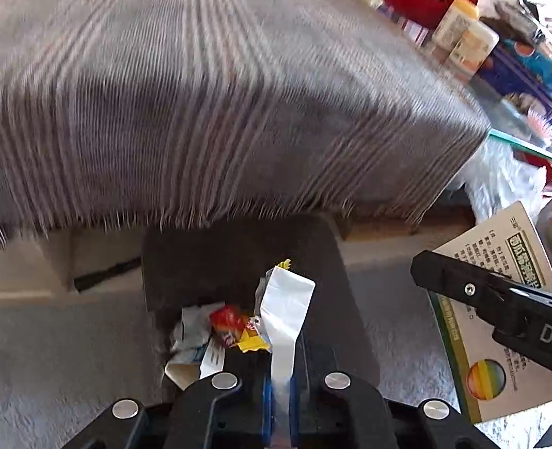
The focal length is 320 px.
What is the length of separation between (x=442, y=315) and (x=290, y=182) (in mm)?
170

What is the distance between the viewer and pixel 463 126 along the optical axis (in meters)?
0.254

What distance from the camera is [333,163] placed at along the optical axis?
261 mm

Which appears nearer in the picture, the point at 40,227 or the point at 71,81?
the point at 71,81

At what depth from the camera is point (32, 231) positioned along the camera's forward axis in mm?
217

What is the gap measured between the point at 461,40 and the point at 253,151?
1.359 ft

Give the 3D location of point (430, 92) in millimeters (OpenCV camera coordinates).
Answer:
(145, -126, 257)

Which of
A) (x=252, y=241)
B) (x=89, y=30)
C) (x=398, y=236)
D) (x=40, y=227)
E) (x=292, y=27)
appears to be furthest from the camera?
(x=398, y=236)

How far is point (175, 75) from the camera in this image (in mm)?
162

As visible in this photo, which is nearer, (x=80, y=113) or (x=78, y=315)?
(x=80, y=113)

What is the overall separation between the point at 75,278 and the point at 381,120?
0.430 metres

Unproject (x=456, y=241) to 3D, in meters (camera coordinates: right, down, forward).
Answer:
(0.094, 0.008, 0.147)

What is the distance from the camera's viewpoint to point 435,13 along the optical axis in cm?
41.9

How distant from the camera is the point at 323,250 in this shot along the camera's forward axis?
319mm

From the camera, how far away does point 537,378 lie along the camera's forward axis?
9.2 centimetres

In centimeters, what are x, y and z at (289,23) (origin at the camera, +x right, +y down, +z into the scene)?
(1.1, -18.6, 25.2)

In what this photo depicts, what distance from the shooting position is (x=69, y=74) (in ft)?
0.459

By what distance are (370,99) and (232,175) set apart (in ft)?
0.388

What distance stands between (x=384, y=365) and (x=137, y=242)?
0.469m

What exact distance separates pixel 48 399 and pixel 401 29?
2.452 feet

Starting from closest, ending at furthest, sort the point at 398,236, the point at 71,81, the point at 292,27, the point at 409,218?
the point at 71,81
the point at 292,27
the point at 409,218
the point at 398,236

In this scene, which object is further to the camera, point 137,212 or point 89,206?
point 137,212

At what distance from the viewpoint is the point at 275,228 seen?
1.059 ft
